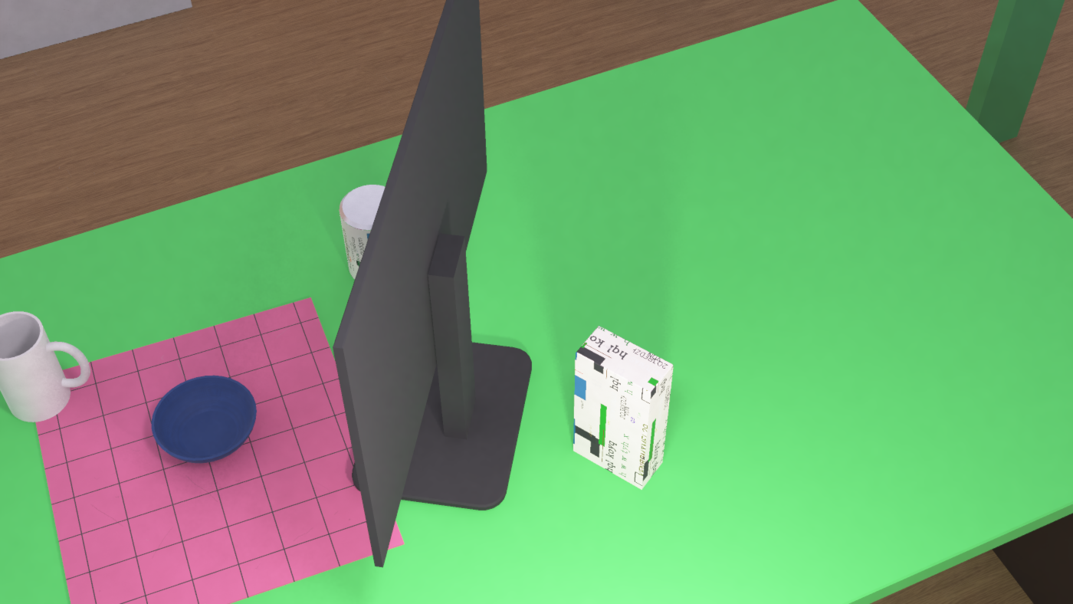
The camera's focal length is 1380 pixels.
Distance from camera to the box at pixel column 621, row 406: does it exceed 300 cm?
No
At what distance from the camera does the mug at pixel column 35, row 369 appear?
Roughly 150 cm from the viewpoint.
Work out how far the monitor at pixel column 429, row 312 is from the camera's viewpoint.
I'd say 136 cm.
